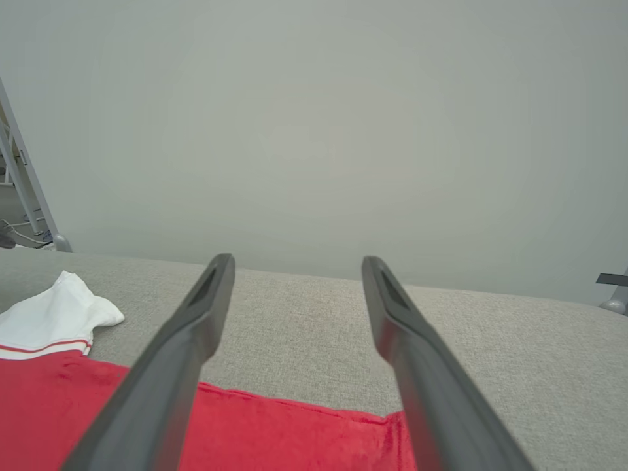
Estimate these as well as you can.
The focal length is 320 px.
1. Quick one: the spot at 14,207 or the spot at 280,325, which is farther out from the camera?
the spot at 14,207
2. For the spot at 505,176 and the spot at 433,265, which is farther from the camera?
the spot at 433,265
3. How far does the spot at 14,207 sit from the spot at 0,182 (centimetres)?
about 75.6 cm
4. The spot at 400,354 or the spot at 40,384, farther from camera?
the spot at 40,384
